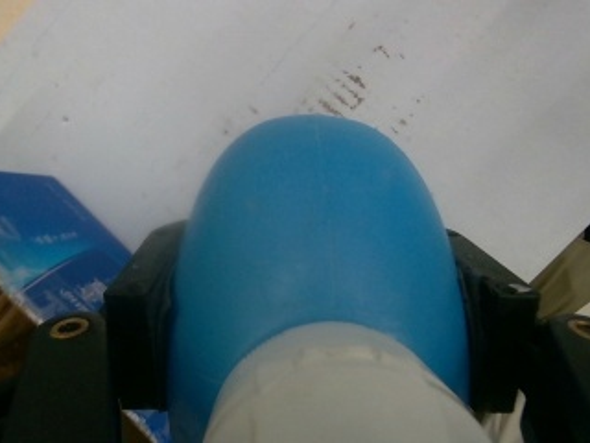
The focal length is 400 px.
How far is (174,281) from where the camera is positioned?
0.083 metres

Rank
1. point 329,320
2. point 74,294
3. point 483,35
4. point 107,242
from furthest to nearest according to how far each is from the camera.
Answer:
point 483,35
point 107,242
point 74,294
point 329,320

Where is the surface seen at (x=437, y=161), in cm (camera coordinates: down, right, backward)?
(-5.3, 12.6, -36.7)

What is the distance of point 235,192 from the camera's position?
0.084 m

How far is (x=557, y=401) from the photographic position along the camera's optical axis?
67 millimetres

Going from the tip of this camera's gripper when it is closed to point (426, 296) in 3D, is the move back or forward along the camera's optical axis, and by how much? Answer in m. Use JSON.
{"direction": "back", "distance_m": 0.035}

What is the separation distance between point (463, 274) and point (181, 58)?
13.27 inches

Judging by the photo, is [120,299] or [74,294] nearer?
[120,299]

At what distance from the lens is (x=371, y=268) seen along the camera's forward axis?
7.5 cm

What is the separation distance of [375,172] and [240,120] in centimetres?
29.0

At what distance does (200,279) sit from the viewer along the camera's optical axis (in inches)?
3.06

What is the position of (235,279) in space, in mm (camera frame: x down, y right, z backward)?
(11, -11, -74)

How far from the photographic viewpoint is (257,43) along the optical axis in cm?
35.4

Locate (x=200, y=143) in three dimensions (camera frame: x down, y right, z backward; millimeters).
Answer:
(-71, -87, -358)

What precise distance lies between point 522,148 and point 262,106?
233 mm

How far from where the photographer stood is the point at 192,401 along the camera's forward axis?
72 mm

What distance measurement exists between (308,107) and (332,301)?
311mm

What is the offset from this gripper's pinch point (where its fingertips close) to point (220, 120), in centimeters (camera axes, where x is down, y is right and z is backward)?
(-9.8, -6.8, -24.3)

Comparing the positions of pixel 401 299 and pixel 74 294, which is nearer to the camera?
pixel 401 299

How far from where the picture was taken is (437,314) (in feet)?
0.261

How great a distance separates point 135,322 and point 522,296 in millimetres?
72

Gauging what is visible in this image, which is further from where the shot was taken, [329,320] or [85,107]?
[85,107]

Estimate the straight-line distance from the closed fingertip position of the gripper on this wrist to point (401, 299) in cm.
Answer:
4.4

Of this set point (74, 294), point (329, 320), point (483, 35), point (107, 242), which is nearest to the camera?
point (329, 320)

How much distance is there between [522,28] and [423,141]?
127 millimetres

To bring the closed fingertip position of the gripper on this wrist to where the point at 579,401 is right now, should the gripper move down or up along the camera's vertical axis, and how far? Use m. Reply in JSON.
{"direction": "down", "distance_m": 0.018}

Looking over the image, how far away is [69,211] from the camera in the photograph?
0.323 metres
